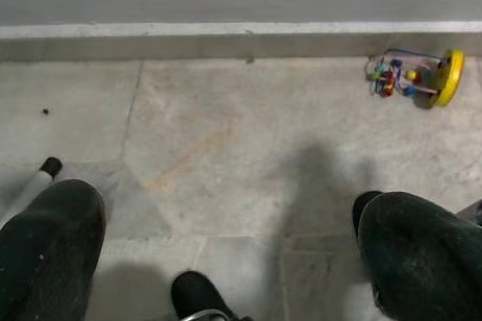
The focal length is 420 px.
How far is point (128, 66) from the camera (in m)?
0.695
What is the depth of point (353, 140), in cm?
67.8
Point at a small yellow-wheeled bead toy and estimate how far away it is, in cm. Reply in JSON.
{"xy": [407, 72], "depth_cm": 68.4}
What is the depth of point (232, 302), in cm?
63.8
